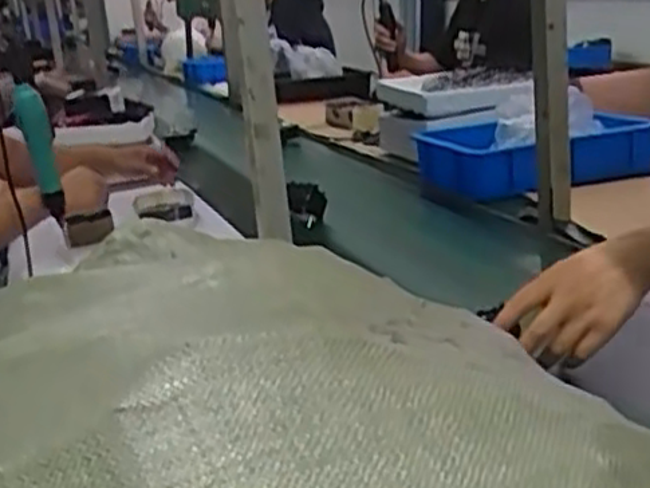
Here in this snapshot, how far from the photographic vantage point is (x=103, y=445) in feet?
1.534

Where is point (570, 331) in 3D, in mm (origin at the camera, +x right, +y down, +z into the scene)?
(252, 90, 899)

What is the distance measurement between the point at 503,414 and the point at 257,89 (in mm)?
889

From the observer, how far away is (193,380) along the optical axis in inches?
19.54

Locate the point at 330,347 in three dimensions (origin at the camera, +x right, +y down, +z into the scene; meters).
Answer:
(0.003, 0.062, 0.525)

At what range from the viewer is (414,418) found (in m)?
0.480

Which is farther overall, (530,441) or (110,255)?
(110,255)

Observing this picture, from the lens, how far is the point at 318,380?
0.502 m

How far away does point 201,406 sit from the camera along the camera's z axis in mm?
483

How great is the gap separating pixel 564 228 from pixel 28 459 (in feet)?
3.654

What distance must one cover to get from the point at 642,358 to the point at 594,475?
63.7cm

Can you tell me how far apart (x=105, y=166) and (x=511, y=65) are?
51.19 inches

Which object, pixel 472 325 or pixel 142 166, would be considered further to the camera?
pixel 142 166

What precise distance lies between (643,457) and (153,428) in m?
0.264

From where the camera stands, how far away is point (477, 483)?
445mm

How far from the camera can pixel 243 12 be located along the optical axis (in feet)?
4.336

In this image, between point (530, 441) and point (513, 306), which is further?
point (513, 306)

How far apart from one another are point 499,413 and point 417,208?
1.368 meters

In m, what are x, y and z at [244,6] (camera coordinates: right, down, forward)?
(-0.119, -0.352, 1.313)

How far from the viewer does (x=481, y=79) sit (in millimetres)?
2450

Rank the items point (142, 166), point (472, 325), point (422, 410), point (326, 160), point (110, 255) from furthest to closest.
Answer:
point (326, 160) > point (142, 166) > point (110, 255) > point (472, 325) > point (422, 410)

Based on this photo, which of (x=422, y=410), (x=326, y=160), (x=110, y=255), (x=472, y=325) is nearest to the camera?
(x=422, y=410)

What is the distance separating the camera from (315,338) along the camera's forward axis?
0.528m
